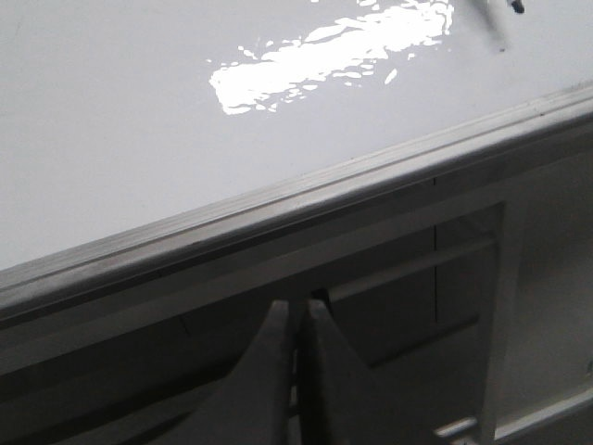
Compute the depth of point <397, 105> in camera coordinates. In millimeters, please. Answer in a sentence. I'd estimate 255 mm.
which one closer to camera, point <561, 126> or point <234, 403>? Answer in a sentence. That would be point <234, 403>.
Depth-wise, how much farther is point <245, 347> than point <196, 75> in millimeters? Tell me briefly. Estimated 95 mm.
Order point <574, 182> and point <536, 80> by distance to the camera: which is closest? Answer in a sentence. Point <536, 80> is closer to the camera.
